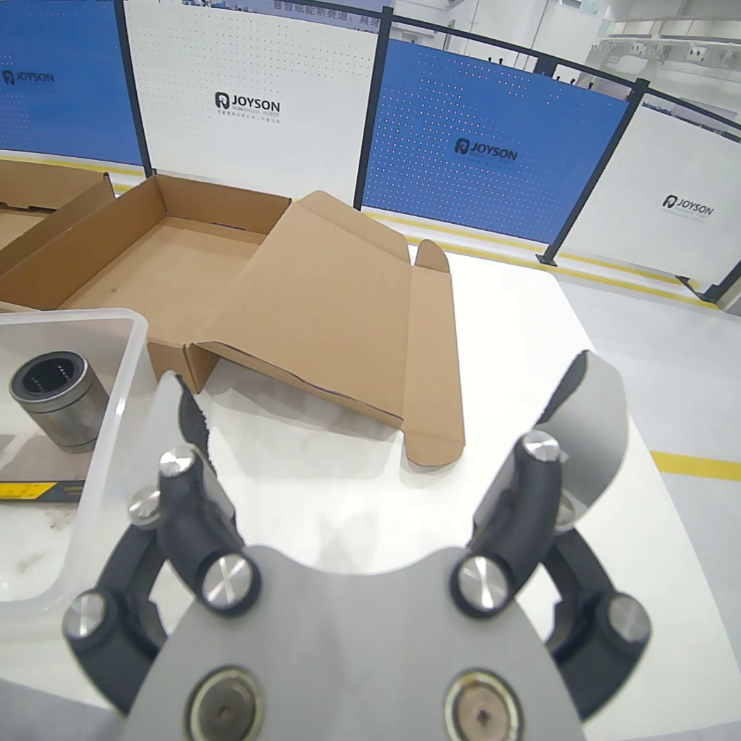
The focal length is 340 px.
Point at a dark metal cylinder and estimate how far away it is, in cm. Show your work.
Location: (58, 389)
Opposite edges: (38, 424), (94, 373)
Span in pixels = √((94 - 38)² + (424 - 373)²) = 76 px
True span ≈ 5.1 cm
Depth = focal length · true span / span in pixels = 340 · 5.1 / 76 = 22.8 cm
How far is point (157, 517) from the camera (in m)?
0.076
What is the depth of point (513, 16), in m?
2.125
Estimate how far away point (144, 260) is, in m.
0.441
